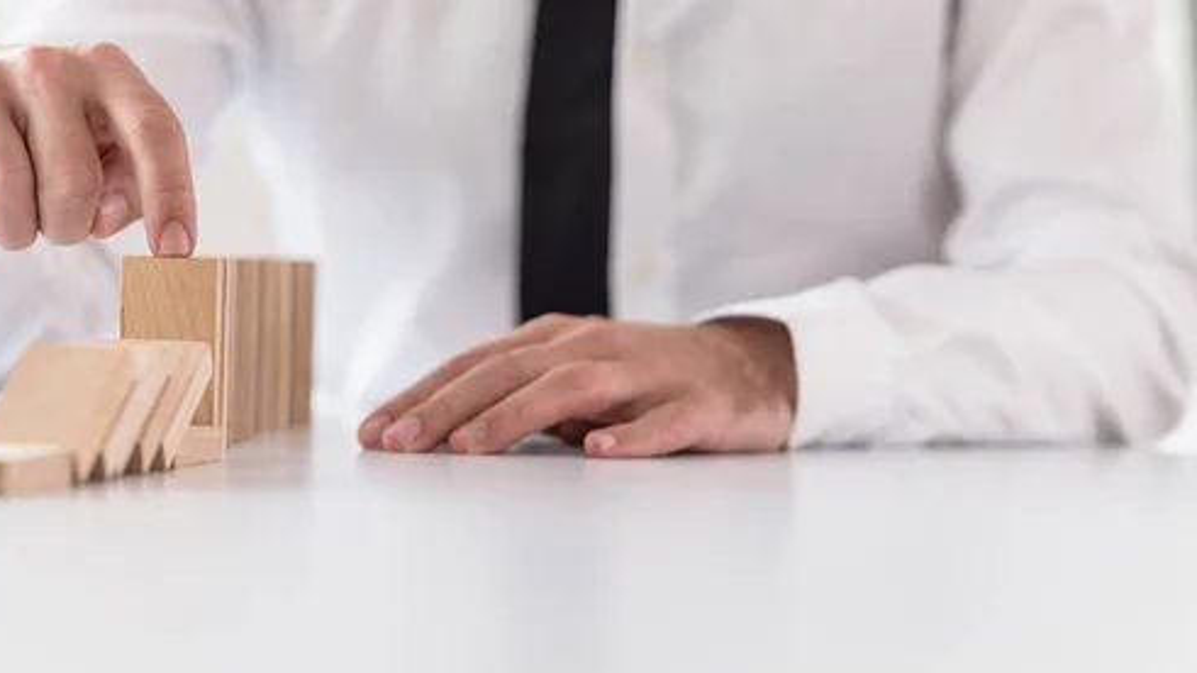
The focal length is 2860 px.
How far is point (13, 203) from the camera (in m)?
1.068
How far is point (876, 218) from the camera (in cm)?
163.6
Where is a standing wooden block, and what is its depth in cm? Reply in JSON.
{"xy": [232, 357], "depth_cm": 113.5}
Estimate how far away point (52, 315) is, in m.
1.498
